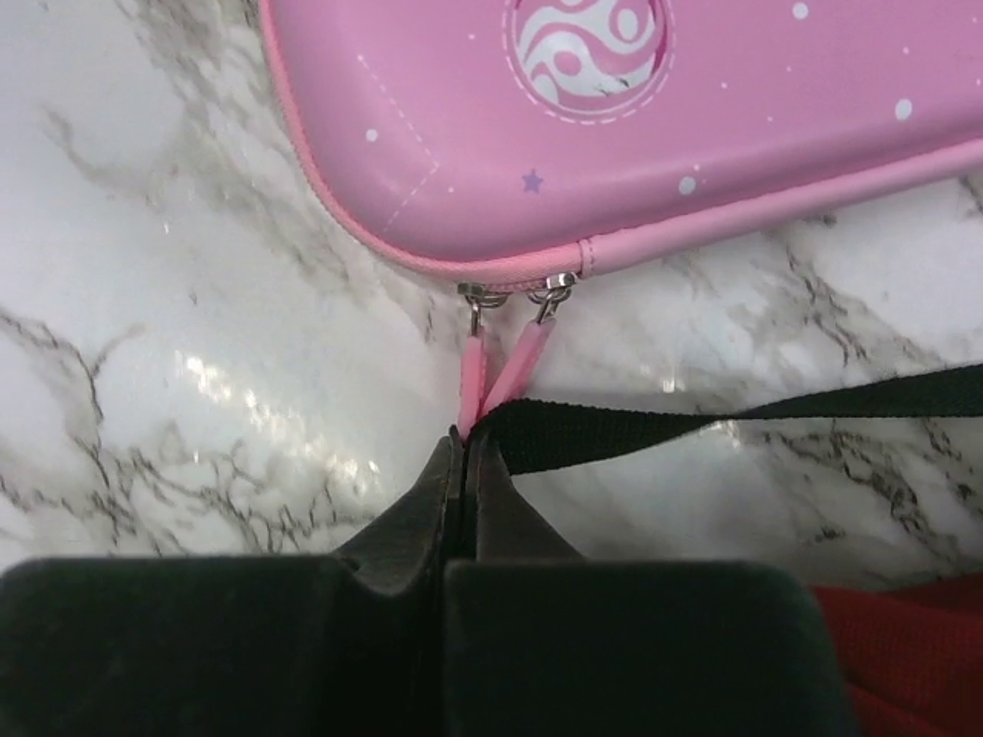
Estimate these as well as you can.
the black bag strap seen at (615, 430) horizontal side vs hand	right
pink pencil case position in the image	(645, 106)
